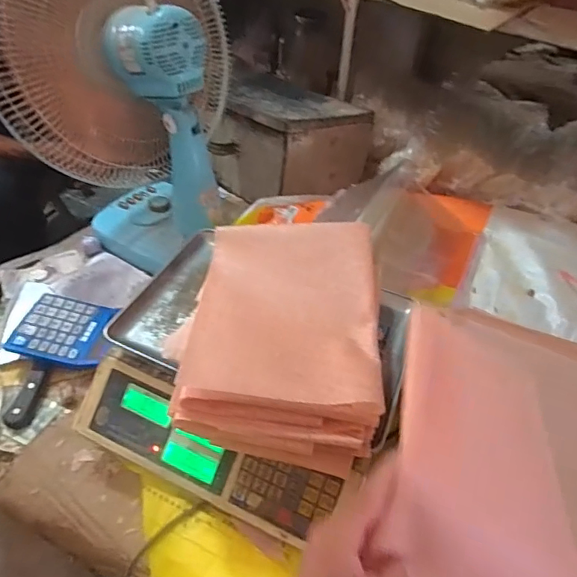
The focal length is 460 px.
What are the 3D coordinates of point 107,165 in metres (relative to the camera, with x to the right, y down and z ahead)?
(-0.317, -0.215, 0.808)

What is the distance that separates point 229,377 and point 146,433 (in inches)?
6.87

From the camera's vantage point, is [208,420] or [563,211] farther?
[563,211]

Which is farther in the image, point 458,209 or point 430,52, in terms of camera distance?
point 430,52

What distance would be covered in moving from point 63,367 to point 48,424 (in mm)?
86

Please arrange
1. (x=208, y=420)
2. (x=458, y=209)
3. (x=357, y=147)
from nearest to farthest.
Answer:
(x=208, y=420)
(x=458, y=209)
(x=357, y=147)

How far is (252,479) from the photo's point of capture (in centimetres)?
49.7

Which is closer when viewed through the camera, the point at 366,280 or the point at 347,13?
the point at 366,280

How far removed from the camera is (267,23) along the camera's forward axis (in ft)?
5.521

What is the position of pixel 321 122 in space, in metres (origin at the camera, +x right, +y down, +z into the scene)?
(0.067, -0.333, 0.929)

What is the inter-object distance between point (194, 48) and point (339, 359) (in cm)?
48.6

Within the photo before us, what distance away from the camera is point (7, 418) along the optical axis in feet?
2.019

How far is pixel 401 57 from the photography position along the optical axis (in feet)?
4.385

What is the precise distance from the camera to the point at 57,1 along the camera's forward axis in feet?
2.141

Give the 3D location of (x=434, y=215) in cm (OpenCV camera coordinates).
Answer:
(27.6, -13.8, 87.2)

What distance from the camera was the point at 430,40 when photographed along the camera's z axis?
4.277ft

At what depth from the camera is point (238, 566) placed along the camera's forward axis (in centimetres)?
46.6

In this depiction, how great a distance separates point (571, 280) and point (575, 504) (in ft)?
1.259

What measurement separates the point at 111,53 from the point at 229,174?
40.8 centimetres

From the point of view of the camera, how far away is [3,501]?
0.575 meters

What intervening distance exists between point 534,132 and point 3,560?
1485mm

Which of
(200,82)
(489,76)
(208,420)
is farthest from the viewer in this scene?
(489,76)

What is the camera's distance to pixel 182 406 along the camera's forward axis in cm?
42.3
